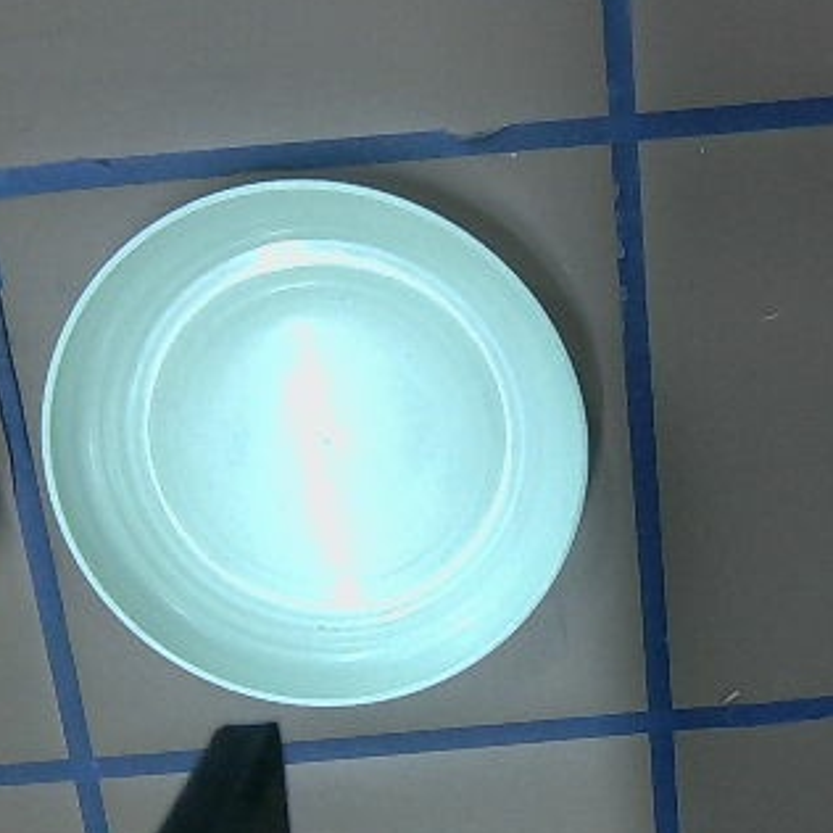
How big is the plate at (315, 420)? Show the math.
Real size ≈ 19.7 cm
Opposite edges: (43, 442), (586, 442)
Size in the image = 586 - 43 = 543 px
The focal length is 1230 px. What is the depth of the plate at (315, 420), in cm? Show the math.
Depth = focal length · real size / size in the image = 1230 · 19.7 / 543 = 44.6 cm
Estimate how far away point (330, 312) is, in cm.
45.3
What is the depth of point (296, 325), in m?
0.454
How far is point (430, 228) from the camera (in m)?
0.431
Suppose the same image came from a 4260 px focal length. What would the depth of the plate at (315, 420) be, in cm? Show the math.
Depth = focal length · real size / size in the image = 4260 · 19.7 / 543 = 154.6 cm
